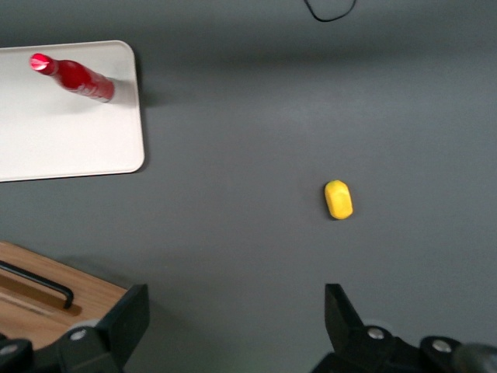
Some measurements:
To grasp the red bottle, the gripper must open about 4.7 cm.
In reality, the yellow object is 4.8 cm wide.
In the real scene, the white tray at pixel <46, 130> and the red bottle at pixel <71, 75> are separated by 20.1 cm, point to point.
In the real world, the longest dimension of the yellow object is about 8.0 cm.
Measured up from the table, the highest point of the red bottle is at 18.1 cm.
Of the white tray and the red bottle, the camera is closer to the red bottle.
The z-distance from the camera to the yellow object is 59.2 cm.
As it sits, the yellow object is 4.5 cm tall.
